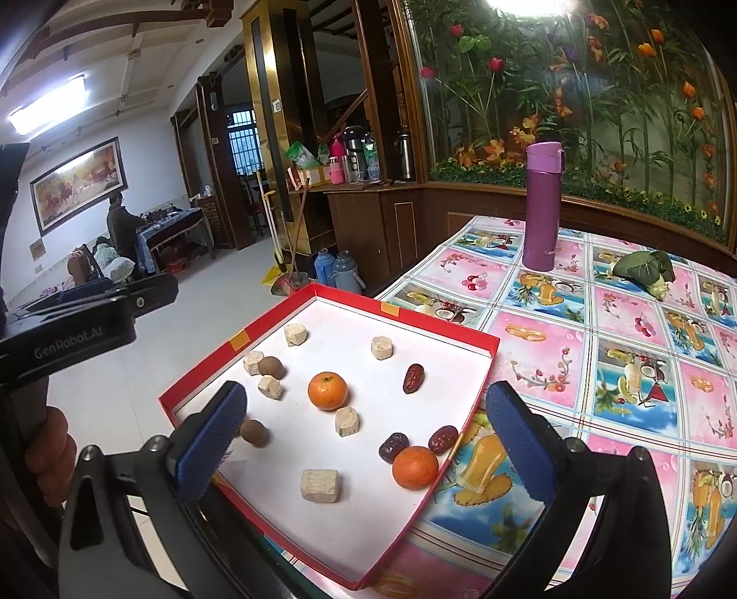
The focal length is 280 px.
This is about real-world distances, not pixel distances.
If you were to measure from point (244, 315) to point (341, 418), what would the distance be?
195.9cm

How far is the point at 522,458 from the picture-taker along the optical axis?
0.232 ft

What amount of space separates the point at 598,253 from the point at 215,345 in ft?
6.519

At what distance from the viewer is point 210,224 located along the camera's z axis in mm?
3569

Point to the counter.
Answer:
(645, 369)

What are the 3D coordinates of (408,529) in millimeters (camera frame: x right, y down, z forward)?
(31, 158, 151)

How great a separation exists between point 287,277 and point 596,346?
2.107 meters

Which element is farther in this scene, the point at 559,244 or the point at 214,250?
the point at 214,250

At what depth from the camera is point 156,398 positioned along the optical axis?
1.306 m

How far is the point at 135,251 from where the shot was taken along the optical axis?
8.023ft

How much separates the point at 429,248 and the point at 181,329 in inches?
77.52

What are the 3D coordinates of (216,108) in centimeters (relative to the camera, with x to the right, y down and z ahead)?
(-186.7, -244.7, 256.6)

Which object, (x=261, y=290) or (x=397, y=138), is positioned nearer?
(x=397, y=138)

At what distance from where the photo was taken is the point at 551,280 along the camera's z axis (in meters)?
0.400

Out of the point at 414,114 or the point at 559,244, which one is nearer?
the point at 559,244

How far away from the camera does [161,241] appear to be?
268.4 cm

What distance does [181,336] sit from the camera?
1.862 meters

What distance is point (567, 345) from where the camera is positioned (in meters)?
0.272
